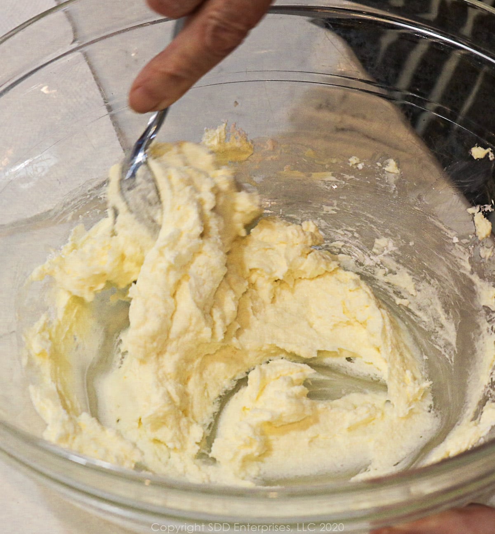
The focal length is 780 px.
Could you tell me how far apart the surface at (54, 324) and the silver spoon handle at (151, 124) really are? They're about 8.8 centimeters apart.
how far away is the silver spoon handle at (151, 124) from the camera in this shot Roughly 30.2 centimeters from the viewpoint.
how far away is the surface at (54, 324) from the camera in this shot Its depth is about 30.9 centimeters.
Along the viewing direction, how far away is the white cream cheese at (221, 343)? Roughly 32.0 centimeters from the viewpoint.
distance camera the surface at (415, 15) Depth: 31.5 centimeters.
